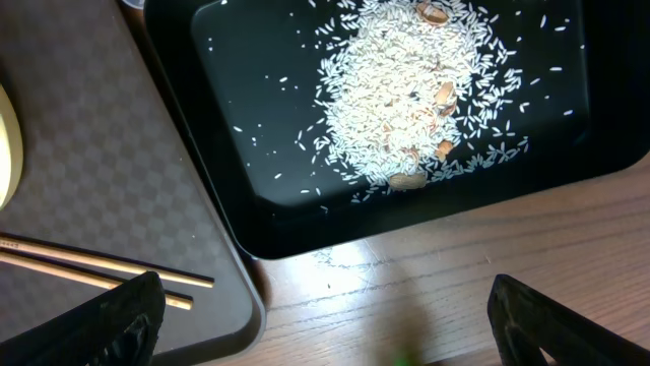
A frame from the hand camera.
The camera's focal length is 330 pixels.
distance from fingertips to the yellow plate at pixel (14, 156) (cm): 29.3
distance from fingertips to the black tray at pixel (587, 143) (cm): 24.6
